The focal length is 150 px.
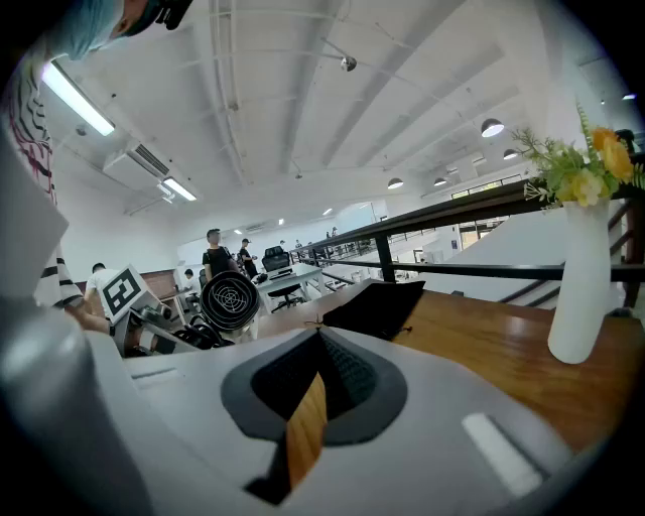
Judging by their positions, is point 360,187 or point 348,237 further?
point 360,187

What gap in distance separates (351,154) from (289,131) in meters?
2.049

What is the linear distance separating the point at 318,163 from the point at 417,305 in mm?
4981

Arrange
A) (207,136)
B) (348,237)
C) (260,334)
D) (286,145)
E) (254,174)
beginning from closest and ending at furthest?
(260,334) < (348,237) < (207,136) < (286,145) < (254,174)

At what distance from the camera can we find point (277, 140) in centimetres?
319.6

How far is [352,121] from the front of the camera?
116.57 inches

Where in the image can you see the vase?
(579,293)

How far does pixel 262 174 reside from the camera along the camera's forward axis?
13.899ft

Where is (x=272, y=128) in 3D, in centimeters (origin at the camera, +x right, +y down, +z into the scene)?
(-106.7, -284.1, 280.7)

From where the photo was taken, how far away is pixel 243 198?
4447 millimetres

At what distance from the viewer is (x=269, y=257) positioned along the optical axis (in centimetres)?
306.7

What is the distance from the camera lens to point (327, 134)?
3.348 meters

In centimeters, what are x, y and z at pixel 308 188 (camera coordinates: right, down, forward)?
(-36.4, -215.0, 480.7)

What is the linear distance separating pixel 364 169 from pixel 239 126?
4.072 metres

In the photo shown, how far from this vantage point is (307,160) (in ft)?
13.696

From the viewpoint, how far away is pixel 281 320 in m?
0.632

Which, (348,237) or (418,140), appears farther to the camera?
(418,140)

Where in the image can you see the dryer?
(230, 301)

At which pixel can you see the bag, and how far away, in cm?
(378, 305), 55.7 cm

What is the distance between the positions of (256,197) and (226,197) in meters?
0.988
